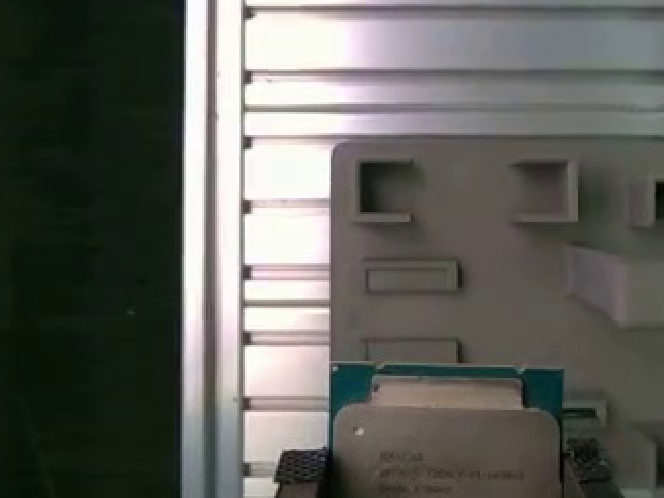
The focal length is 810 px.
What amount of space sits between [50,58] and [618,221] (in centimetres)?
113.5

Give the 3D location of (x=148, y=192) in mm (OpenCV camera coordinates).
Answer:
(-302, -95, 1367)

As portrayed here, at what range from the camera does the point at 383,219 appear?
1.480ft

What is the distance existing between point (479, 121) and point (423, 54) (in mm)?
54

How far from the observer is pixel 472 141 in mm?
483

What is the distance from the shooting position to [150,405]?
1.39 metres

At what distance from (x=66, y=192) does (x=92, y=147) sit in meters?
0.09

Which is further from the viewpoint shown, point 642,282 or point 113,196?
point 113,196

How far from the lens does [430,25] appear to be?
487 mm

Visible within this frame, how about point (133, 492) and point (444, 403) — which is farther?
point (133, 492)

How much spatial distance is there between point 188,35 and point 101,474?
1068 millimetres

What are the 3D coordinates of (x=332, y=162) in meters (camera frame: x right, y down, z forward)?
(0.000, -0.053, 0.492)

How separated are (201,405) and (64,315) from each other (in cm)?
95.3

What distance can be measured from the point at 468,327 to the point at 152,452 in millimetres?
1014

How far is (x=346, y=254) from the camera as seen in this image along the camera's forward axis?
19.39 inches

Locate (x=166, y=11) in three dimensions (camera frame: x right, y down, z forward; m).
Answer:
(-0.275, -0.396, 1.340)

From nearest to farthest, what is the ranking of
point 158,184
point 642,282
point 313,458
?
1. point 313,458
2. point 642,282
3. point 158,184

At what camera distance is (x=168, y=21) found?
134.1 cm

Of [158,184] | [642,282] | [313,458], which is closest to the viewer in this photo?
[313,458]

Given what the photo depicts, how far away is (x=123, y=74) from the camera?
1355mm

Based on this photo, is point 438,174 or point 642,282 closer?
point 642,282

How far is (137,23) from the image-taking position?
4.416 ft

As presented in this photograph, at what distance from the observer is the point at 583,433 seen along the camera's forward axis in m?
0.49
